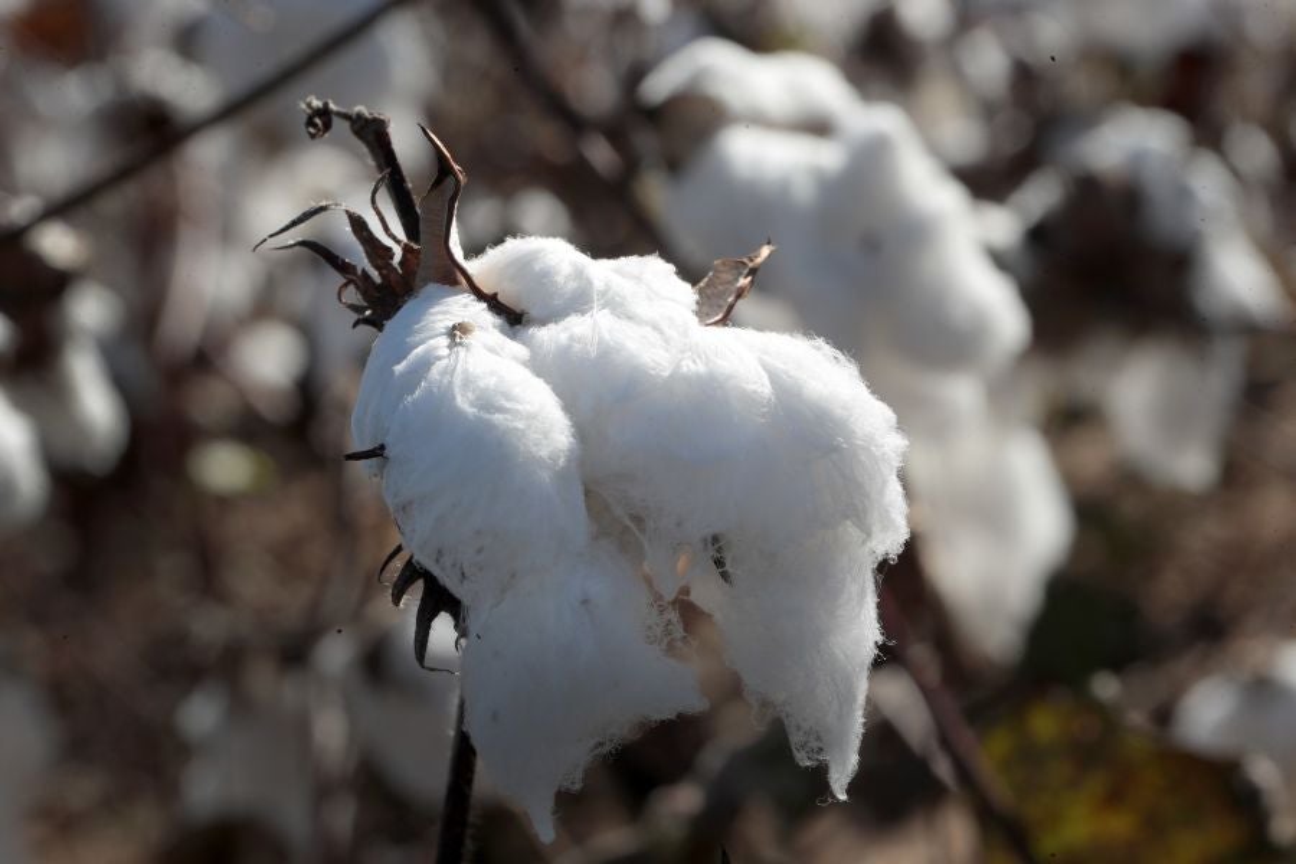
> What depth would a depth sensor at the camera report for the open cotton boll at (856, 236)? Report lengths in cm.
Close to 35.8 centimeters.
